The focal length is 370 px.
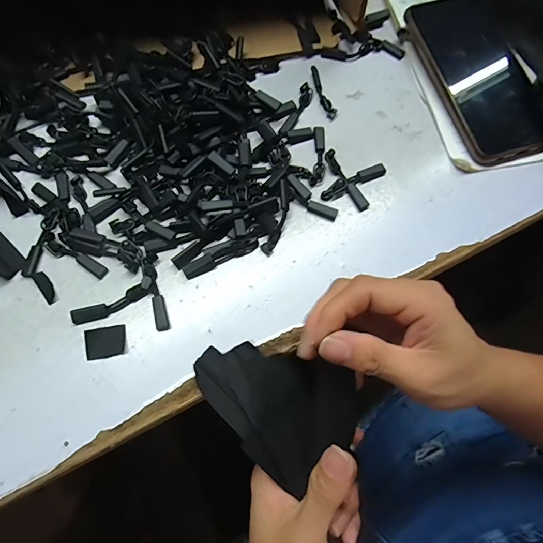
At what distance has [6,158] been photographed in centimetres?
30.0

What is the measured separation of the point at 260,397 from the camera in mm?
219

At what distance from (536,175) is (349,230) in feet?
0.543

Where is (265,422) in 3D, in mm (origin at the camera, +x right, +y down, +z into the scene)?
(-4, 87, 214)

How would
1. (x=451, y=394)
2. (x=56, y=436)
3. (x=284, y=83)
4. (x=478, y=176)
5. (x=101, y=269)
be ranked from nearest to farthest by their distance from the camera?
(x=451, y=394), (x=56, y=436), (x=101, y=269), (x=478, y=176), (x=284, y=83)

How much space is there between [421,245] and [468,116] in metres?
0.121

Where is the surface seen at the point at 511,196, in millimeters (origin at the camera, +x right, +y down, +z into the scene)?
(192, -60, 296)

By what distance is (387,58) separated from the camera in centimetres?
34.8

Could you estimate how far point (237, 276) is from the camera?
27.1cm

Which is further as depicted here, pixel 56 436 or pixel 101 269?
pixel 101 269

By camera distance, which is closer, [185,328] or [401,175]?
[185,328]

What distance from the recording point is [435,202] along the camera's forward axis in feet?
0.967

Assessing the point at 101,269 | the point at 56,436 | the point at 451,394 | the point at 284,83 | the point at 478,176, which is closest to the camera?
the point at 451,394

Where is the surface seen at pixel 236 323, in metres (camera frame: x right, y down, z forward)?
(-0.024, 0.036, 0.259)

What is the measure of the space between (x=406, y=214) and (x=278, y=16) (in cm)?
23.6

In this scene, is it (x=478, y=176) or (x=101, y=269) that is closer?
(x=101, y=269)

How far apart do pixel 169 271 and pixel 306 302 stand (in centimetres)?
10.3

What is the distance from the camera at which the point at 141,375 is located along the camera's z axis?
0.245 m

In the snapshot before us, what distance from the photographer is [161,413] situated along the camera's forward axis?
0.242 meters

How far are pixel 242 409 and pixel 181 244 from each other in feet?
0.422

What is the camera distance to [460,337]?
19.1cm

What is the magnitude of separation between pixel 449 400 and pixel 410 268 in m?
0.108

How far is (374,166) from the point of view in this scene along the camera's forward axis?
30.3cm
